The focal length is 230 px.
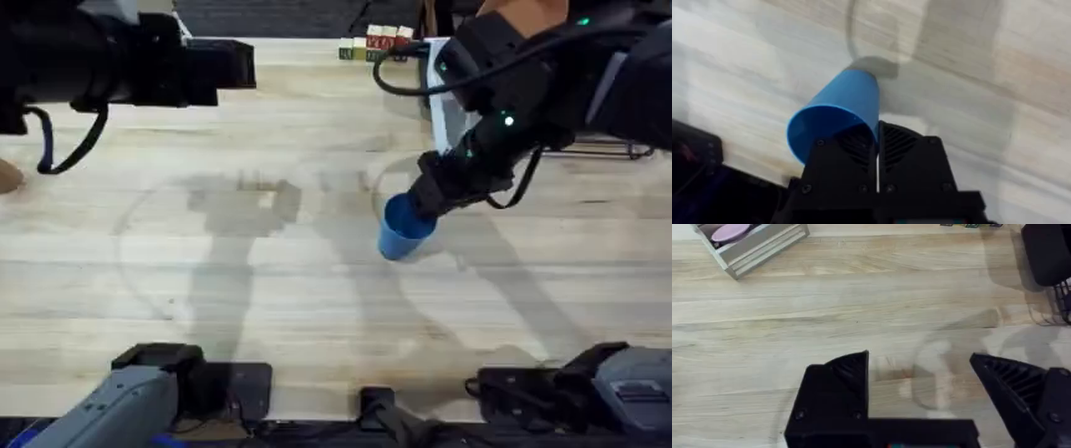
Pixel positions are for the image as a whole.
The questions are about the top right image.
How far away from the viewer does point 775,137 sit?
34.9 centimetres

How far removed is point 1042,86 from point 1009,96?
31 mm

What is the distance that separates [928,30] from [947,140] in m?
0.142

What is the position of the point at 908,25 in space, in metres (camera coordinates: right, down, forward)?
(0.034, -0.084, 0.228)

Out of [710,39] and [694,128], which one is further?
[694,128]

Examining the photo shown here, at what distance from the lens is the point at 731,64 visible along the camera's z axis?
294 millimetres

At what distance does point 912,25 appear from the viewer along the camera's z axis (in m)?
0.227

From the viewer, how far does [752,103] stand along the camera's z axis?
0.322 metres

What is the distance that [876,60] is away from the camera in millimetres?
254

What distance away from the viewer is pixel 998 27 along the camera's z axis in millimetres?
214

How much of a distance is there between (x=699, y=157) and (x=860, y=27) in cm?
37.4

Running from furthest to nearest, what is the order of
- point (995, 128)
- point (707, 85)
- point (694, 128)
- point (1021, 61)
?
point (694, 128)
point (707, 85)
point (995, 128)
point (1021, 61)

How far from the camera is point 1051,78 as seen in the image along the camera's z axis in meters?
0.229

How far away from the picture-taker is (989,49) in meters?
0.226

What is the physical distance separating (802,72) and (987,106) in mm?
223

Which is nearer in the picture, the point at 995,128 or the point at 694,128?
the point at 995,128

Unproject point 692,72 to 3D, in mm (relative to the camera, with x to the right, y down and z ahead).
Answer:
(-250, -50, 313)
